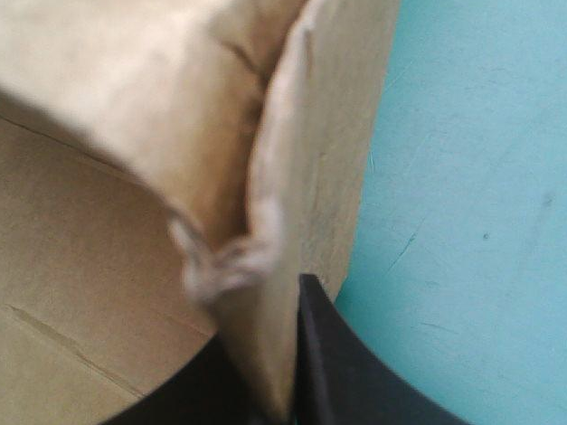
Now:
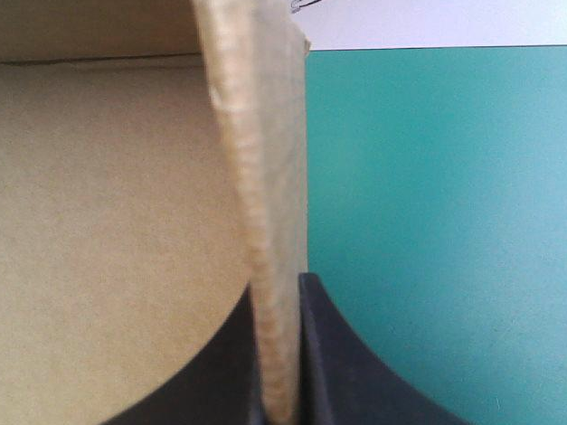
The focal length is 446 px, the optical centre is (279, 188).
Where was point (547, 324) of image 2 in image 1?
[447, 69]
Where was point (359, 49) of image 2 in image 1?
out of view
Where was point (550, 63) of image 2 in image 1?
out of view
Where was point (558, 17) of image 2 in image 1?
out of view
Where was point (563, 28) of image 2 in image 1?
out of view
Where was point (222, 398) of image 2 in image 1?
on the gripper
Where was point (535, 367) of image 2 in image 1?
[426, 117]
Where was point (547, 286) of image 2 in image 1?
[452, 29]
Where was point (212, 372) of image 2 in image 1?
on the gripper
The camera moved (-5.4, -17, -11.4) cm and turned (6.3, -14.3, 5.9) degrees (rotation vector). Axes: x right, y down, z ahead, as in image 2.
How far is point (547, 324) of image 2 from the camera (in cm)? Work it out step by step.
Same point in image 1: (447, 69)
Lens distortion: small
Corrected for the turn = (447, 69) rotated by (-6.3, 14.3, -5.9) degrees = (570, 84)
Parallax in y = 84 - 324 = -240 px
Pixels from centre = 84 - 188 = -104 px
Depth = (focal length * move down - pixels from centre * move ahead) / parallax = (446 * (-17) - (-104) * (-11.4)) / (-240) = (-7582 - 1185.6) / (-240) = -8767.6 / (-240) = 36.5 cm
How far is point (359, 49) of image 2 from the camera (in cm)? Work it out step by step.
Same point in image 1: out of view, so can't triangulate
Estimated depth ≈ 62.7 cm
